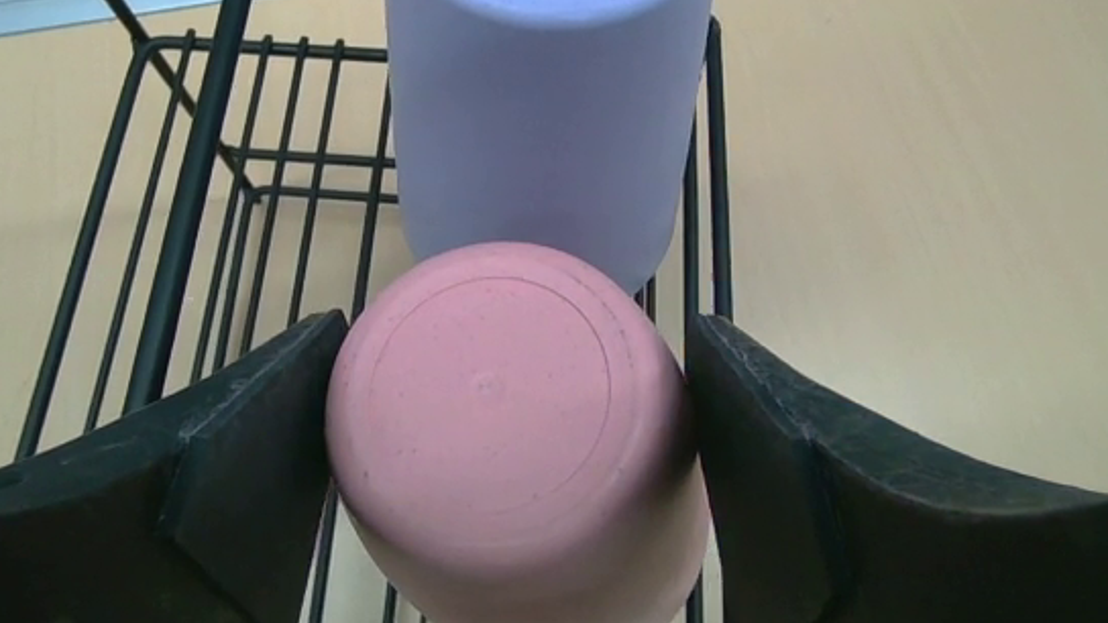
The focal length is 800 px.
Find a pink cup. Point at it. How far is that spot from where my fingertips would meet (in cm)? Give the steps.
Where the fingertips would meet: pixel (518, 330), depth: about 14.9 cm
Pink cup: pixel (514, 461), depth: about 11.5 cm
Forward = object depth - fingertip depth = 11.5 - 14.9 = -3.4 cm
Right of the fingertips: about 0.1 cm
Down from the fingertips: about 1.5 cm
Distance = sqrt(forward^2 + right^2 + down^2) = sqrt((-3.4)^2 + 0.1^2 + 1.5^2) = 3.7 cm
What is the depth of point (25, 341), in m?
0.367
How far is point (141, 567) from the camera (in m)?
0.074
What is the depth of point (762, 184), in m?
0.413
